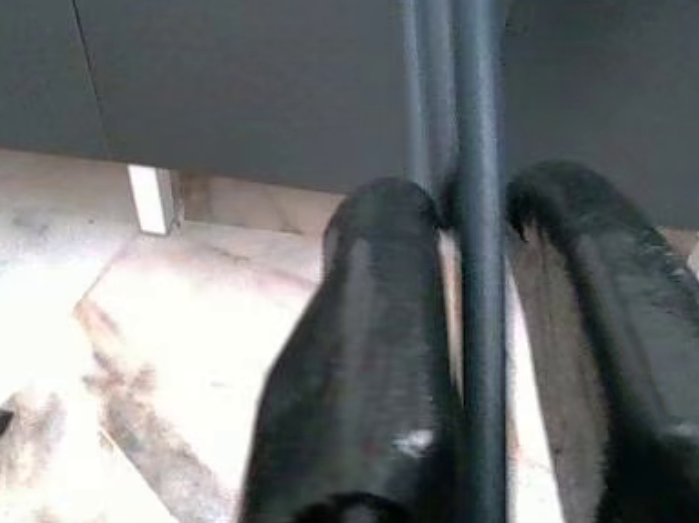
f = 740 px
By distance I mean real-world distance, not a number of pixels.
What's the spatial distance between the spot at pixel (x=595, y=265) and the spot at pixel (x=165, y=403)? 86.2 centimeters
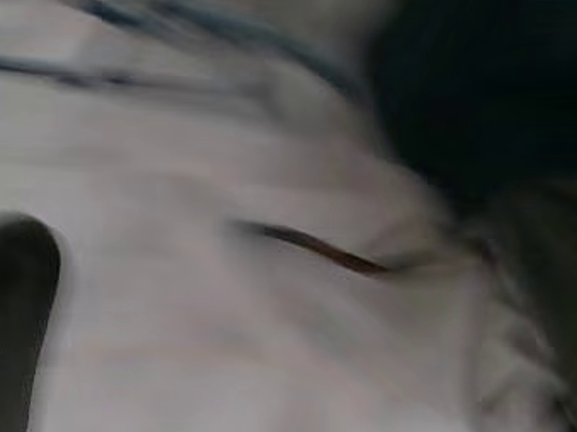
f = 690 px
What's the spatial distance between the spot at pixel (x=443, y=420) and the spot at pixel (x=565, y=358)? 94.5 centimeters
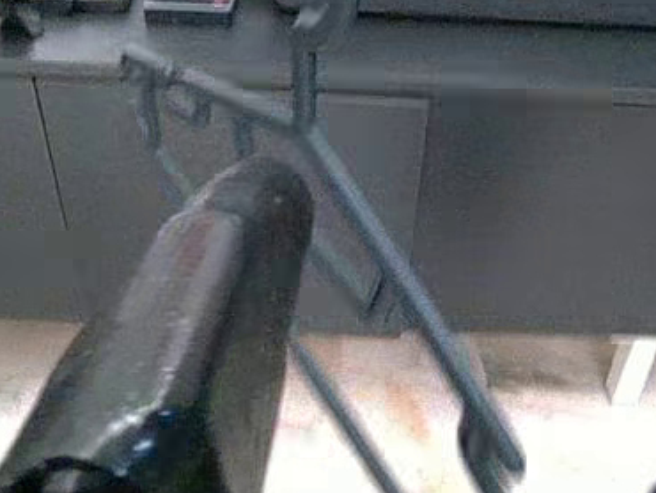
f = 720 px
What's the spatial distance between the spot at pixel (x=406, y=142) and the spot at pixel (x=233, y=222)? 64.4 centimeters
